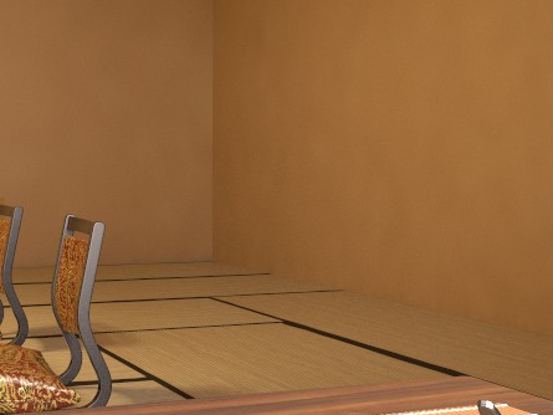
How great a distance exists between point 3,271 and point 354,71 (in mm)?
2660

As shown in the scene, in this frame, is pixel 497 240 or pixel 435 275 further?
pixel 435 275

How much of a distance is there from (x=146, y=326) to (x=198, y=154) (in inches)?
127

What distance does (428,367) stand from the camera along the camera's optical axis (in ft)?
12.7

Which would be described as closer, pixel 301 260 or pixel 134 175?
pixel 301 260

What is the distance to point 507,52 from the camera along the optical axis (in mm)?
4820

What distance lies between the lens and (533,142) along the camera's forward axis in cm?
467

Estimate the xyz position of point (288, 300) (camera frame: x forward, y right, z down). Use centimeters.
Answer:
(573, 6, 48)

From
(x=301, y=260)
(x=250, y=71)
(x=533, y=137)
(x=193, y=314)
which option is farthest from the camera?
(x=250, y=71)

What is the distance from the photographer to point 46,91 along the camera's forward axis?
7363mm

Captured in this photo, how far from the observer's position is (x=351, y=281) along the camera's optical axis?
6.10 m

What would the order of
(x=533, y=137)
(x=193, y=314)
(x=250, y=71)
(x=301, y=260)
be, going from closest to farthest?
(x=533, y=137) < (x=193, y=314) < (x=301, y=260) < (x=250, y=71)

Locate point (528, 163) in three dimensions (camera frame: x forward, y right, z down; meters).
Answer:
(4.71, 1.06, -0.19)

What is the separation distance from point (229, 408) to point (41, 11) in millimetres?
6734

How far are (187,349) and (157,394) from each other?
806mm

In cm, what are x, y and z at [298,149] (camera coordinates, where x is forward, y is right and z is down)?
(665, 13, -35)

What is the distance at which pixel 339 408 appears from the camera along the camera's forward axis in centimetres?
95

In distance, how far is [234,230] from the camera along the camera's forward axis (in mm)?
7559

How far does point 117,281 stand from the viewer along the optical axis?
6.54 metres

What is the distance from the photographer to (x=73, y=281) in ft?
10.7

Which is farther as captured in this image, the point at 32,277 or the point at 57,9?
the point at 57,9

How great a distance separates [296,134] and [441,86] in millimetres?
1558

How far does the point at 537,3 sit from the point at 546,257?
3.48 ft
